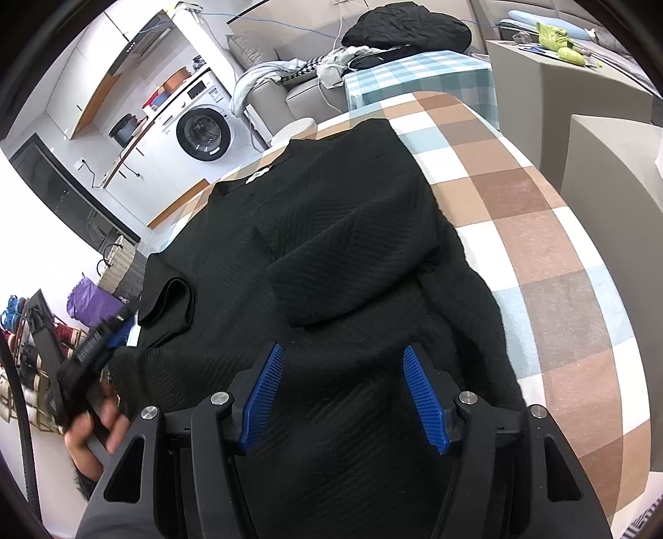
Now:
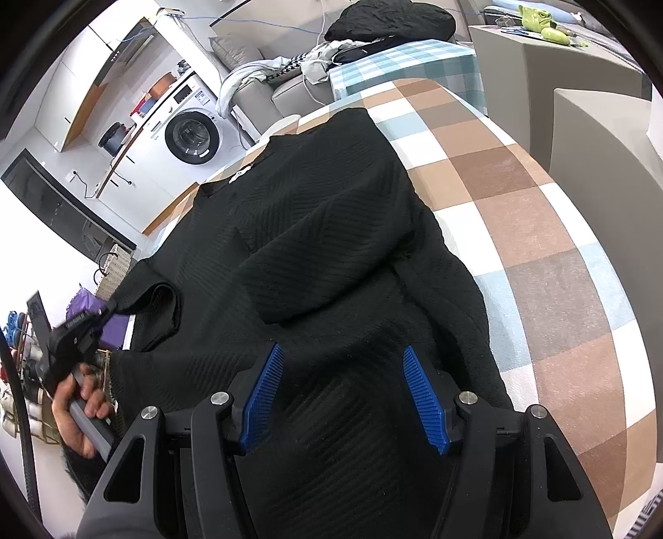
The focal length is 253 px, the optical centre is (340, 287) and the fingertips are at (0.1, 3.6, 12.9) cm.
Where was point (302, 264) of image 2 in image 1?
[331, 271]
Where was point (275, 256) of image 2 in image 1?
[304, 262]
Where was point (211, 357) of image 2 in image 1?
[227, 357]
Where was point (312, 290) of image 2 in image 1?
[341, 297]
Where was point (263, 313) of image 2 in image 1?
[290, 317]
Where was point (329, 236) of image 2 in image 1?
[358, 245]
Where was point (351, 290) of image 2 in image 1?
[377, 298]
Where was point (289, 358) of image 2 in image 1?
[312, 362]
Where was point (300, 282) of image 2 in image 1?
[329, 288]
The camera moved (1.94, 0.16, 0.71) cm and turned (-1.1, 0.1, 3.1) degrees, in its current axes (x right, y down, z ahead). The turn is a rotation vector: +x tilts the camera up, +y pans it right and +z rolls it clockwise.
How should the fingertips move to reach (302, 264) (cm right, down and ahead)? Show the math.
In image 1: (331, 271)
Lens distortion: small
Without the rotation = (331, 271) rotated by (1.1, -0.1, -3.1) degrees = (330, 267)
Shift in x = 330 - 302 = 28 px
Pixels from centre = 330 - 340 = -10 px
Depth = (focal length · move right - pixels from centre · move ahead) / shift = (253 · 1.94 - (-10) · 0.71) / 28 = (490.82 - (-7.1)) / 28 = 497.92 / 28 = 17.8 cm
Right of the camera = (x - centre x) · depth / focal length = (302 - 340) · 17.8 / 253 = -2.7 cm
Down from the camera = (y - centre y) · depth / focal length = (264 - 287) · 17.8 / 253 = -1.6 cm
From the fingertips = (right, down, depth) - fingertips = (-2.7, -1.6, 17.8) - (0.1, 3.6, 12.9) = (-2.8, -5.2, 4.9) cm
Would closing now pinch that exact spot? no
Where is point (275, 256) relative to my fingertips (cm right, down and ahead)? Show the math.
In image 1: (304, 262)
Lens distortion: small
Without the rotation = (304, 262) rotated by (1.1, -0.1, -3.1) degrees = (302, 259)
Shift in x = 302 - 275 = 27 px
Pixels from centre = 302 - 340 = -38 px
Depth = (focal length · move right - pixels from centre · move ahead) / shift = (253 · 1.94 - (-38) · 0.71) / 27 = (490.82 - (-26.98)) / 27 = 517.8 / 27 = 19.2 cm
Right of the camera ≈ -5.1 cm
Down from the camera ≈ -2.4 cm
From the fingertips = (right, down, depth) - fingertips = (-5.1, -2.4, 19.2) - (0.1, 3.6, 12.9) = (-5.2, -6.0, 6.3) cm
Would closing now pinch that exact spot? no
